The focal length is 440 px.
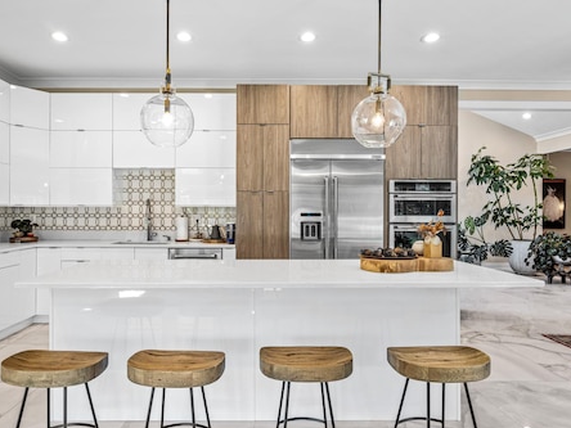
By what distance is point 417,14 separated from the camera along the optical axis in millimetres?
3501

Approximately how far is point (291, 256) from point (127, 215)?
2041 mm

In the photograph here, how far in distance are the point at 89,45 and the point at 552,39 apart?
4.15 m

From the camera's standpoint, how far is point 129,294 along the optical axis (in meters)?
2.41

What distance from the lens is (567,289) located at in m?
7.13

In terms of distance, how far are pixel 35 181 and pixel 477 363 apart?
14.5 feet

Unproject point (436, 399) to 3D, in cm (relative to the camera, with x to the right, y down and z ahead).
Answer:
(86, 106, 261)

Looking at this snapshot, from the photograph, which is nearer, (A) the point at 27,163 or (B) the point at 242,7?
(B) the point at 242,7

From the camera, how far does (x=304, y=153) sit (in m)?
4.63

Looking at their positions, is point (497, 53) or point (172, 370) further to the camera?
point (497, 53)

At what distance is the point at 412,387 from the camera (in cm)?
258

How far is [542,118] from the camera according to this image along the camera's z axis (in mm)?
8787

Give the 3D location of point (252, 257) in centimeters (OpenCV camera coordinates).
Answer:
(-35, 45, 457)

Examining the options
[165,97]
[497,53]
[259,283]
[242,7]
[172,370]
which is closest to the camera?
[172,370]

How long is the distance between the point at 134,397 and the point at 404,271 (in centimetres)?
166

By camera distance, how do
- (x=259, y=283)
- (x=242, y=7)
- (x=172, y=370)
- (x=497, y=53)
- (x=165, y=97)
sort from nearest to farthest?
(x=172, y=370)
(x=259, y=283)
(x=165, y=97)
(x=242, y=7)
(x=497, y=53)

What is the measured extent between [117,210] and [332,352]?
385 cm

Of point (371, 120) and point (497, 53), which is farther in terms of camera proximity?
point (497, 53)

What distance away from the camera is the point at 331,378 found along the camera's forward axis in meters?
1.84

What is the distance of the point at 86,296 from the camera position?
2.37m

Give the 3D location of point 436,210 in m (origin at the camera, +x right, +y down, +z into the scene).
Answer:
(1.59, -0.04, 4.81)

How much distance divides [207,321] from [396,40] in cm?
300

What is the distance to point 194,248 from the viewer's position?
4.52 meters
